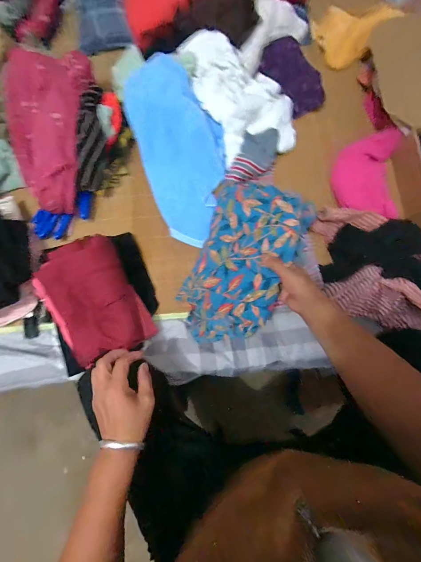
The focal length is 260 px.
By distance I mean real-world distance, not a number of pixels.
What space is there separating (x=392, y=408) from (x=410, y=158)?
0.556 m

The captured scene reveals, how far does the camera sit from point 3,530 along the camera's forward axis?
0.736 metres

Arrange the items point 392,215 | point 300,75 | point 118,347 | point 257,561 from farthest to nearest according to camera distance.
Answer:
point 300,75 → point 392,215 → point 118,347 → point 257,561

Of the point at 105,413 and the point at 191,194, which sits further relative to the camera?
the point at 191,194

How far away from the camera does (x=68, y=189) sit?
22.29 inches

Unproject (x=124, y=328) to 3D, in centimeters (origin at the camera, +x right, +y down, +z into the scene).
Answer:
(-16.2, 8.9, 49.5)

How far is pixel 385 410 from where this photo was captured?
36.6 centimetres

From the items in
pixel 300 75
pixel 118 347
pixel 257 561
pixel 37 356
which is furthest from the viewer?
pixel 300 75

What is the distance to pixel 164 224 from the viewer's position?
64.0cm

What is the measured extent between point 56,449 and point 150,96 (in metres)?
0.985

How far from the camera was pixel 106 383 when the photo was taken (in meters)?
0.378

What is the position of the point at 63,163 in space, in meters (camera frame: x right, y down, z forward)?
(-0.302, -0.242, 0.543)

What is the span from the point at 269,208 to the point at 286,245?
79mm

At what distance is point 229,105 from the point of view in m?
0.650

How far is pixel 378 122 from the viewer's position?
70.1 centimetres

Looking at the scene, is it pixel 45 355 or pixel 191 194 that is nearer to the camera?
pixel 45 355

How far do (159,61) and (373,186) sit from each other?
0.593m

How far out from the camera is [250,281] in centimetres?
49.8

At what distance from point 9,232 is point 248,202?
0.487 m

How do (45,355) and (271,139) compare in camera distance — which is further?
(271,139)

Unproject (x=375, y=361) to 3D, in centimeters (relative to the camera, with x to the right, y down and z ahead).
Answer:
(23.6, 11.5, 37.8)

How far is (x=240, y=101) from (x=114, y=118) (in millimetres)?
302

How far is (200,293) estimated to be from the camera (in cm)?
54.9
